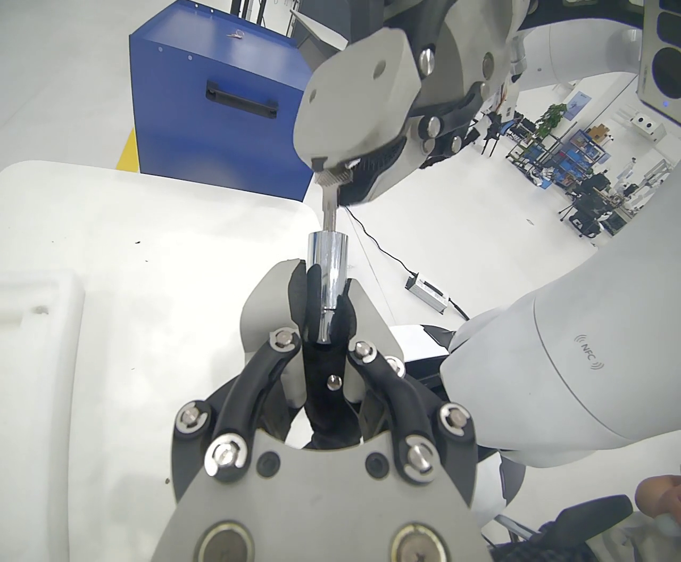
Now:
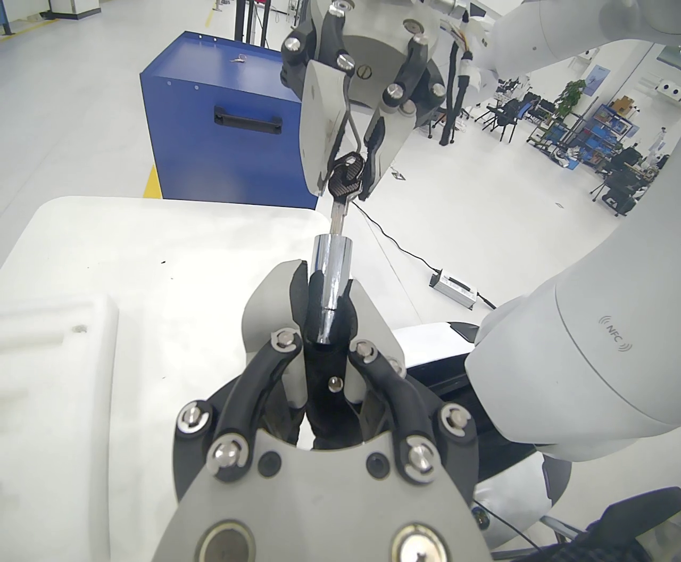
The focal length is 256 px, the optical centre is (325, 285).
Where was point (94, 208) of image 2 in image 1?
[64, 176]
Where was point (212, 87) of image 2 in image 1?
[206, 60]
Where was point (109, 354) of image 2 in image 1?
[72, 340]
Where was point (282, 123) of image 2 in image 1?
[278, 108]
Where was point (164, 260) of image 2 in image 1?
[138, 240]
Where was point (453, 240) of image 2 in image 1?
[431, 246]
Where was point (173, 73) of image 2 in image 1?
[165, 39]
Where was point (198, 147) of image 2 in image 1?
[185, 121]
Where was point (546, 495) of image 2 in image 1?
[502, 495]
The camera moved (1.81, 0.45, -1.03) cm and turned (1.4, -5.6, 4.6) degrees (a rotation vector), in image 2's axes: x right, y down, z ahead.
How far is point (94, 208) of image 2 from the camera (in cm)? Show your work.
Match in image 1: (64, 176)
Lens distortion: too large to triangulate
Estimated depth ≈ 48.0 cm
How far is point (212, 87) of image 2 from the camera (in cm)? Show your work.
Match in image 1: (206, 60)
Lens distortion: too large to triangulate
Estimated depth ≈ 48.5 cm
